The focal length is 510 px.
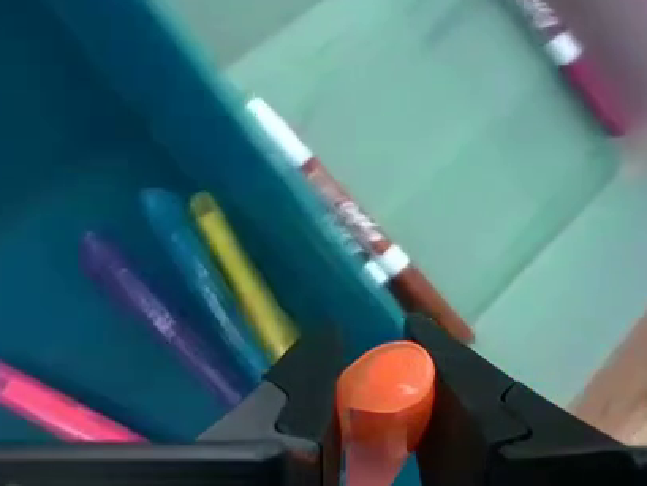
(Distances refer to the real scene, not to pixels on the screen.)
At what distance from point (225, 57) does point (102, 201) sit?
7.2cm

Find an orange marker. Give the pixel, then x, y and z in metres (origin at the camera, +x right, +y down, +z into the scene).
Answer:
(382, 412), at (0.008, 0.024, 0.073)

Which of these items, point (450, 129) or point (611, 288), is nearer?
point (450, 129)

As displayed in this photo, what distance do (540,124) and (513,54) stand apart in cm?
3.6

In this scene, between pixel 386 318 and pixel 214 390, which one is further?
pixel 214 390

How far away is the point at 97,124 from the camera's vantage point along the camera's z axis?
18.7 centimetres

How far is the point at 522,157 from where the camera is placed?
0.24m

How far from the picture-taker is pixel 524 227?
245 mm

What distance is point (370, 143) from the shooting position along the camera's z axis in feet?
0.72

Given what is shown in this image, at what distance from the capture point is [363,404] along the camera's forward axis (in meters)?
0.07

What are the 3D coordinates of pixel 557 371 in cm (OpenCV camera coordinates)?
(11.6, 6.3, 24.9)

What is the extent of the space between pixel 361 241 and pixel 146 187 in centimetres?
8.5

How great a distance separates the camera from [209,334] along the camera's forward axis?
192 mm

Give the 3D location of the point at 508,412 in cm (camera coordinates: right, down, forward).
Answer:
(2.4, 2.2, 6.5)

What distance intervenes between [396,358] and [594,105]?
22.8 cm

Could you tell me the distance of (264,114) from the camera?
0.665 feet

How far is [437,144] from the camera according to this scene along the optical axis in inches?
9.11

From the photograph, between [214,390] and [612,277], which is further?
[612,277]
